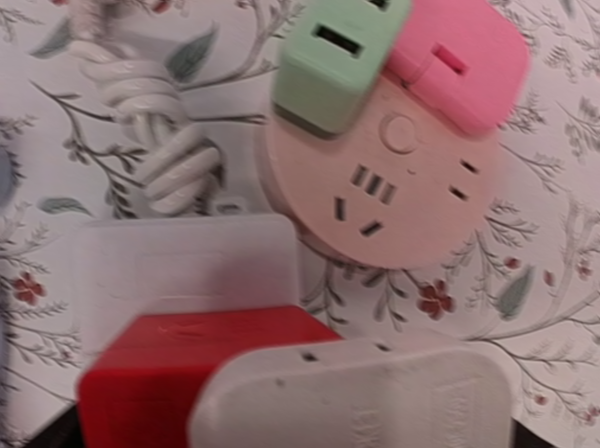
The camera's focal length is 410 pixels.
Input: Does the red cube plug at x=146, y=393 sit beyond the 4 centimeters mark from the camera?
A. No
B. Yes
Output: B
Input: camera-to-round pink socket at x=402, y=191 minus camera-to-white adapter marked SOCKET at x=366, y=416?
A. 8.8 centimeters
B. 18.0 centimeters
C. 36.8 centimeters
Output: A
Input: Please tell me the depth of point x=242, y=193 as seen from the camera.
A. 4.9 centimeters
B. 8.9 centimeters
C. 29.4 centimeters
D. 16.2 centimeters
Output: D
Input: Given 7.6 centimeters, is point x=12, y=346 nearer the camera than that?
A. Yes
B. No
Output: B
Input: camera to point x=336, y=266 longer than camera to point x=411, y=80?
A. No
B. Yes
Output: B
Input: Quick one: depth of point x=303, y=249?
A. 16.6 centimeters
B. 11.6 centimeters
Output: A
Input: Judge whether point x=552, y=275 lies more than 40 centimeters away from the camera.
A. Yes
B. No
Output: B
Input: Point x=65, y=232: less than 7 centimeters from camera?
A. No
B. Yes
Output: A
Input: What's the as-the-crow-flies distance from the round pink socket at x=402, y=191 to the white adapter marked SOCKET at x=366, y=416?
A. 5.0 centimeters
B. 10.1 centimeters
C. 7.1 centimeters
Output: B
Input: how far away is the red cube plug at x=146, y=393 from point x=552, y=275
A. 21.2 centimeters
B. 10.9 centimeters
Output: A
